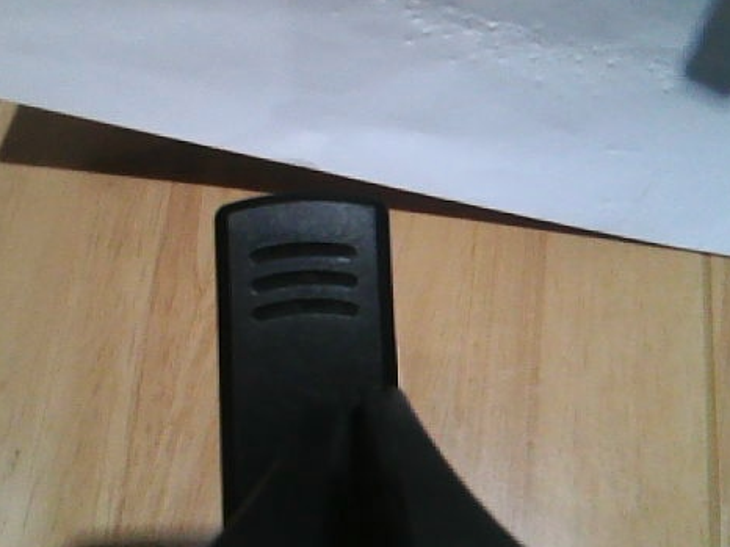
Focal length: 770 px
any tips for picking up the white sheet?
Pinch it gently at a raised edge so it doesn't crease or tear.
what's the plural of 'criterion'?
Criteria
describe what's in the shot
A black plastic object with three curved grooves near its end lies on a light wood surface beside a white sheet, with blurry dark shapes at the bottom and top right.
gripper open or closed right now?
Can't tell from this view
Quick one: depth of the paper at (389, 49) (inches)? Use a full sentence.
The camera's distance to the paper at (389, 49) comes out to 8.2 inches.
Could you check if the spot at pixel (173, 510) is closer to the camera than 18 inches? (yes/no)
yes
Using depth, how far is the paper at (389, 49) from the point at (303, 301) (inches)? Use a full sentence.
As the crow flies, the paper at (389, 49) to the point at (303, 301) is 4.0 inches.
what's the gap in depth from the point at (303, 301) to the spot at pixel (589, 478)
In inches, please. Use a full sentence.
Depth-wise, the spot at pixel (589, 478) exceeds the point at (303, 301) by 2.8 inches.
